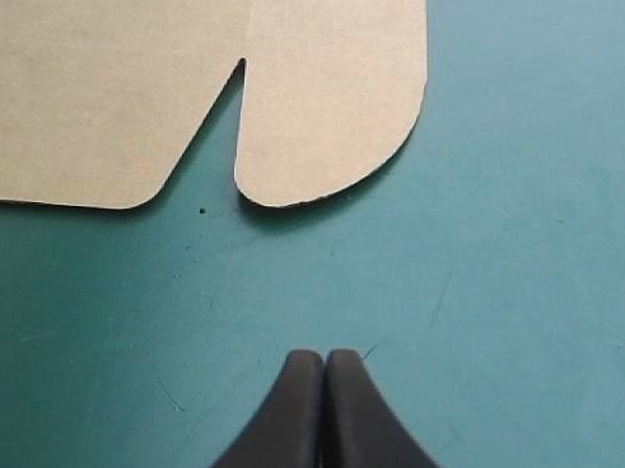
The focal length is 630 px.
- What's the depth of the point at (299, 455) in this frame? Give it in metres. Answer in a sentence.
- From where the picture was taken, the point at (299, 455) is about 0.082 metres away.
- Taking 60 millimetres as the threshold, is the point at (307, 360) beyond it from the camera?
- Yes.
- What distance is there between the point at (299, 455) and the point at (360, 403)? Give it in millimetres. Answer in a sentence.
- A string stretched from the point at (299, 455) to the point at (360, 403) would measure 17 millimetres.
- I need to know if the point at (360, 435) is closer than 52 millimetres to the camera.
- No.
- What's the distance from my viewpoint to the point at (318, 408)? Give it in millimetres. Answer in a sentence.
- In camera coordinates, the point at (318, 408) has a depth of 97 millimetres.
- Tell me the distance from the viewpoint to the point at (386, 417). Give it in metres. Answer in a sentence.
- Looking through the camera, the point at (386, 417) is about 0.093 metres away.
